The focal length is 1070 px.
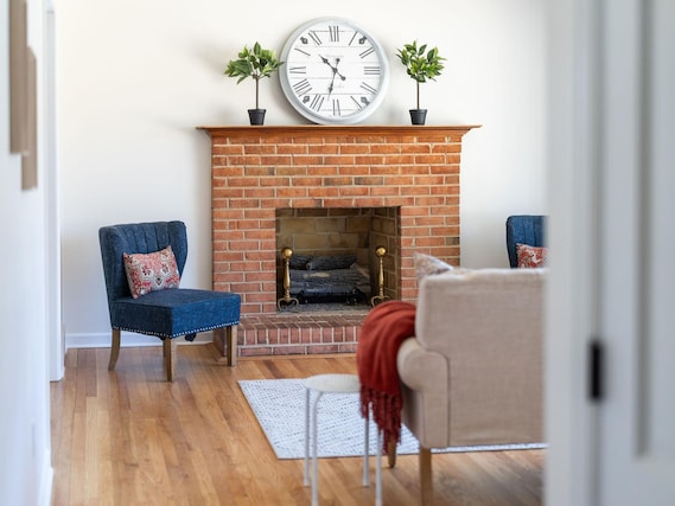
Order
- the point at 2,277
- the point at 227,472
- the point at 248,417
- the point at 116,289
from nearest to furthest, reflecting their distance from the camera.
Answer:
the point at 2,277
the point at 227,472
the point at 248,417
the point at 116,289

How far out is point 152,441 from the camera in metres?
4.93

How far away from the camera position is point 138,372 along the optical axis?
6.49 m

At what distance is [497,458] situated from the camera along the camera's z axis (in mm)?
4619

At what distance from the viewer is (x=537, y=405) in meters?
3.94

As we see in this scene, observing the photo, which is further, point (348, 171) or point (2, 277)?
point (348, 171)

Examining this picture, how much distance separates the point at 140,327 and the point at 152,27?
6.99 ft

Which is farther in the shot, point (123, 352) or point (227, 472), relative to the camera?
point (123, 352)

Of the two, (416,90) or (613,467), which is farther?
(416,90)

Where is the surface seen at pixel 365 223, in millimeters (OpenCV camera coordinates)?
(213, -221, 7966)

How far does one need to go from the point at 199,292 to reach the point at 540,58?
122 inches

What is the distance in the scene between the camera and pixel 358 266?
7.99 metres

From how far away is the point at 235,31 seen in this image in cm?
731

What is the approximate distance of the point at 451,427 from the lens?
3.88m

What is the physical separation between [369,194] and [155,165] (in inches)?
58.3

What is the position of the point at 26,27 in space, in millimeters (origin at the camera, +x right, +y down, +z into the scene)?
(-901, -654, 3110)

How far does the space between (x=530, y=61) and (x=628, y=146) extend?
259 inches

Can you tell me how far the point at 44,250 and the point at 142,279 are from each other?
2.19 m

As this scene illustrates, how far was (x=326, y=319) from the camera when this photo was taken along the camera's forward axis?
23.9ft

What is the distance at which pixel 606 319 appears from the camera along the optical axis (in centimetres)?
149

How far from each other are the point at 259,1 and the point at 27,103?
4.50m

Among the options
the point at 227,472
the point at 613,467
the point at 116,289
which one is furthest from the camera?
the point at 116,289

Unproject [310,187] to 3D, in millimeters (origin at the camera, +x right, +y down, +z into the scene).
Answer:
(-188, -450, 7367)
